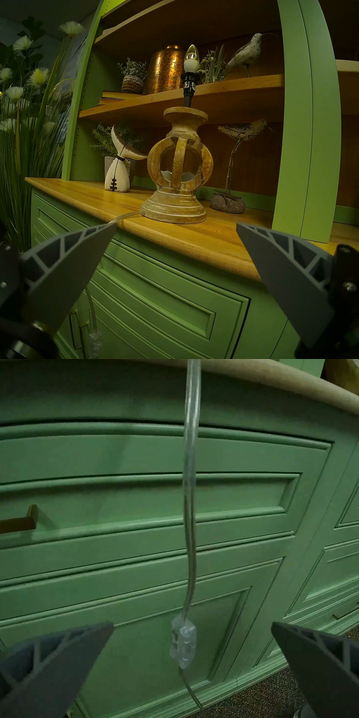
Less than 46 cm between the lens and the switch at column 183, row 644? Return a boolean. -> True
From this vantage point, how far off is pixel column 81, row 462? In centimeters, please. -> 18
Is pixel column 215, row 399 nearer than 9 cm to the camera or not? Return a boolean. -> False
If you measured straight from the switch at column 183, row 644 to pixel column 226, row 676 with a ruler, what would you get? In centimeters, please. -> 47
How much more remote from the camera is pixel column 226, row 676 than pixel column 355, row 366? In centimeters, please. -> 15
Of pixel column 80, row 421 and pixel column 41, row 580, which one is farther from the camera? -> pixel column 41, row 580
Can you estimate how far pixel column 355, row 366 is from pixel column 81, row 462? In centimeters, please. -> 63
